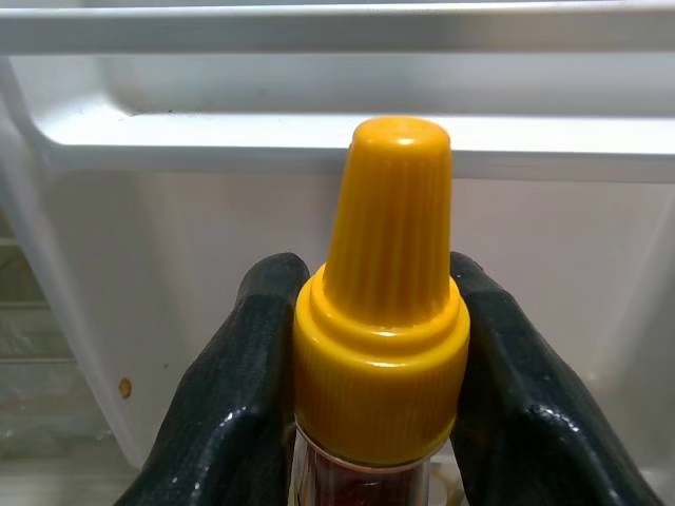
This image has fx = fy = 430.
[request] Which is nearer to us in this shot, the surface at [545, 163] or the bottle at pixel [382, 317]?
[reply] The bottle at pixel [382, 317].
[request] Which is nearer to us in this shot, the surface at [103, 403] or the surface at [424, 122]?
[reply] The surface at [424, 122].
[request] Which is nearer to us in this shot, the surface at [615, 359] or the surface at [391, 397]?
[reply] The surface at [391, 397].
[request] Which is nearer to us in this shot, the surface at [540, 44] or the surface at [632, 470]?
[reply] The surface at [632, 470].
[request] What's the as-the-crow-flies distance from the surface at [103, 403] to the bottle at pixel [382, 317]?
[reply] 27 centimeters.
